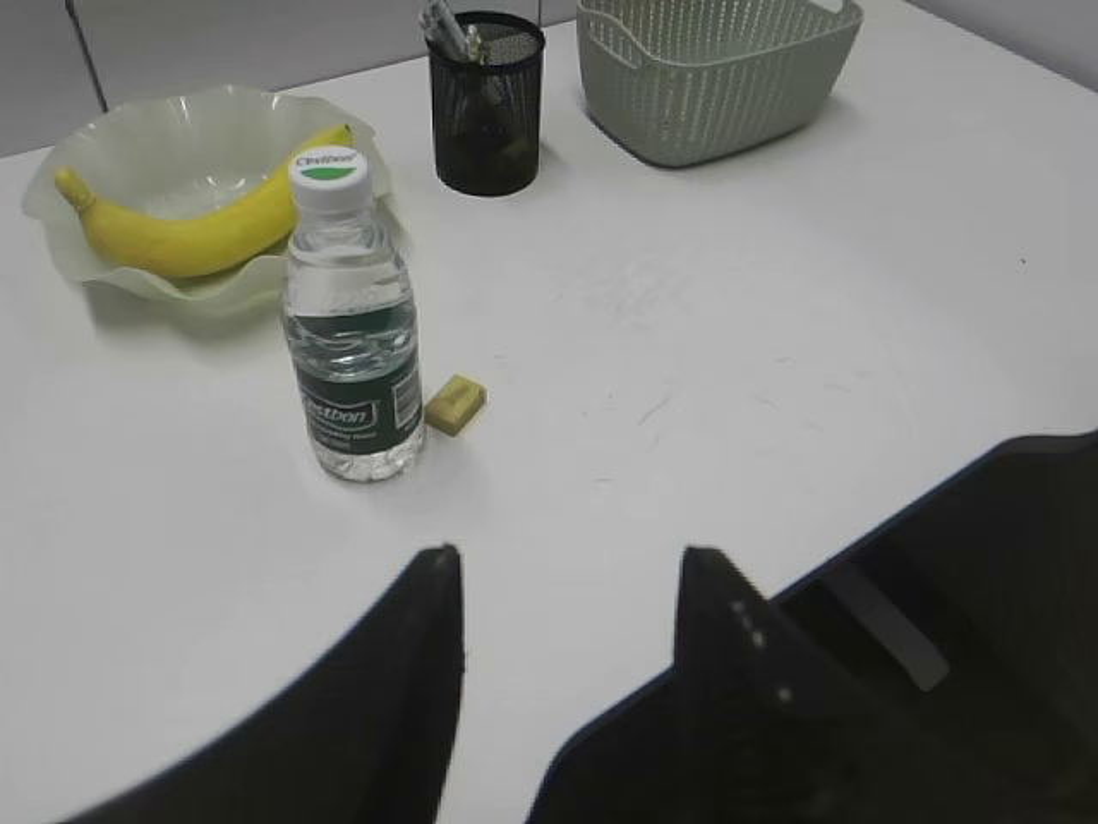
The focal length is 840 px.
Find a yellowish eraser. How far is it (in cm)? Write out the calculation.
Pixel: (464, 395)
Edges: (433, 426), (476, 384)
Span in the image = √((476 − 433)² + (426 − 384)²) = 60 px
Physical span ≈ 3.3 cm
Distance from the camera = focal length × physical span / span in the image = 840 × 3.3 / 60 = 46.2 cm
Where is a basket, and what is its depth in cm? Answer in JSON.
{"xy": [692, 81], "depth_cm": 58.5}
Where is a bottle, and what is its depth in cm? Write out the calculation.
Pixel: (349, 308)
Edges: (283, 318), (415, 309)
Span in the image = √((415 − 283)² + (318 − 309)²) = 132 px
Physical span ≈ 5.6 cm
Distance from the camera = focal length × physical span / span in the image = 840 × 5.6 / 132 = 35.6 cm
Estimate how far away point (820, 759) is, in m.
0.069
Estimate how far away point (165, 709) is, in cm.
34.8
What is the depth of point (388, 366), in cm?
38.1
